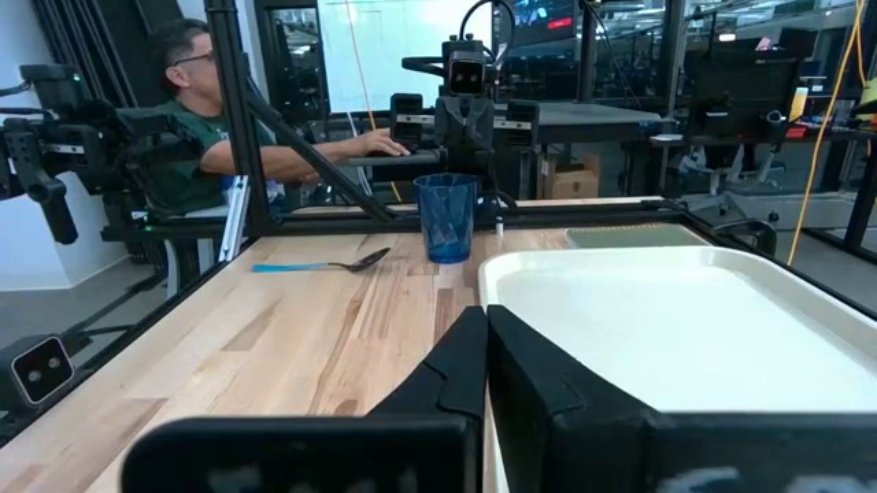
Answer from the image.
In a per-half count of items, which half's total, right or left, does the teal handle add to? Left
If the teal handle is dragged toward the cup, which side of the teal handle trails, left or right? Left
